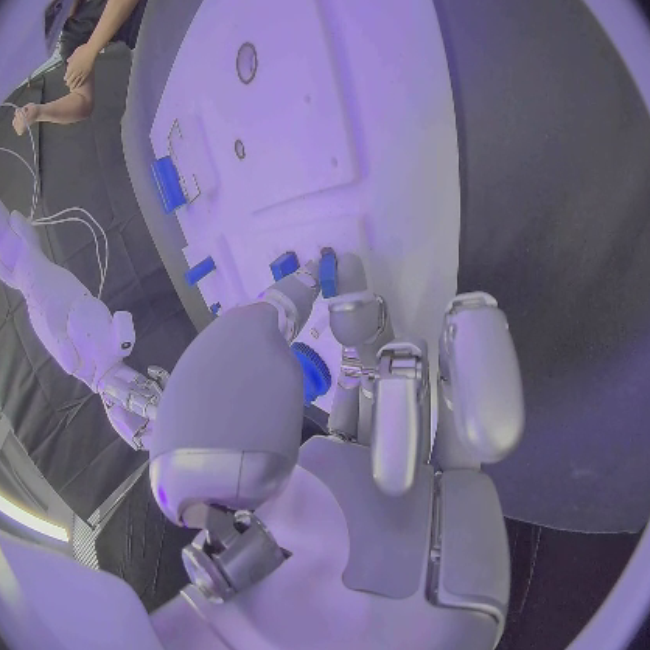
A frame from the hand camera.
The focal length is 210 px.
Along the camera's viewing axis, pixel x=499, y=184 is 6.9 centimetres out.
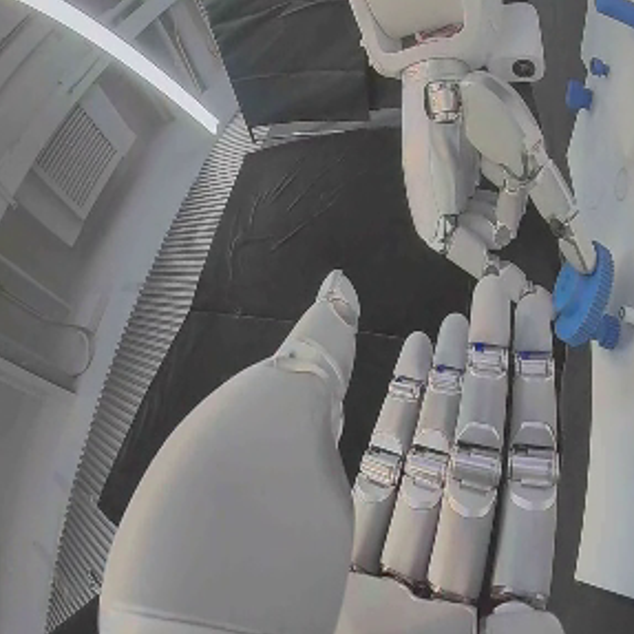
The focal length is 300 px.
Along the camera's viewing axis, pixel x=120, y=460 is 99.2 centimetres out.
